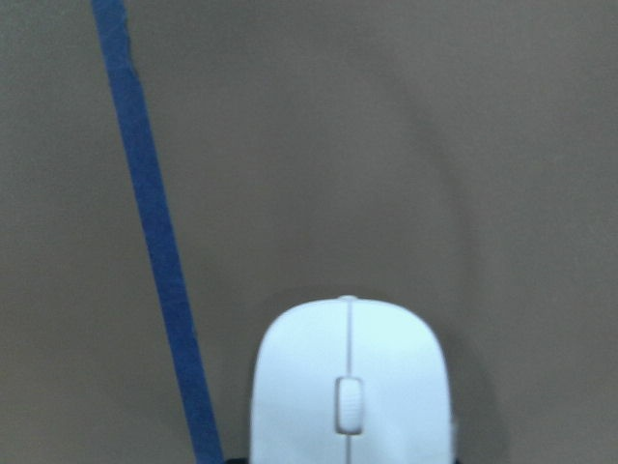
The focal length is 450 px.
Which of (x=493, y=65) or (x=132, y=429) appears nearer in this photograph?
(x=493, y=65)

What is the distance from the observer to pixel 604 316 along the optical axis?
0.143 metres

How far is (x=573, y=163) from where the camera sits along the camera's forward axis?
13.5 centimetres

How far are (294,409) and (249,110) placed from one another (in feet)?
0.305

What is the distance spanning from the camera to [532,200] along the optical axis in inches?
5.45

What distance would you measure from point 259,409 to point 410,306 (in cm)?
5.8

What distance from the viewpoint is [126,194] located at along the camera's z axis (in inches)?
5.91

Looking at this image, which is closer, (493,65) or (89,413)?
(493,65)

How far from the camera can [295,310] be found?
143mm

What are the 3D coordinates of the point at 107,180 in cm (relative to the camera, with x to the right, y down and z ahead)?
(-6.7, -1.8, 15.0)

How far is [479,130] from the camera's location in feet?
0.445

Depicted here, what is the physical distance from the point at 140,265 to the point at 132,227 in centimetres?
1.3

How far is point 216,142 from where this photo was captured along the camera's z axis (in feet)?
0.472

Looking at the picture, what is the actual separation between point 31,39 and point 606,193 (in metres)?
0.187

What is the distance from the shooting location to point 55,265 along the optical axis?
0.158 metres

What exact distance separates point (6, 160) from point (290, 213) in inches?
3.89

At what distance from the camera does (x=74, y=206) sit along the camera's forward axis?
6.02 inches

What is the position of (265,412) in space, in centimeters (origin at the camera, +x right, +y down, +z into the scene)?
(-1.3, 5.5, 13.7)

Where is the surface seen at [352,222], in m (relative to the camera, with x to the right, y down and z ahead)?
(0.014, -0.004, 0.145)

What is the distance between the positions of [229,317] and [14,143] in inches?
3.67

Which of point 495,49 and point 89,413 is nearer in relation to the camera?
point 495,49
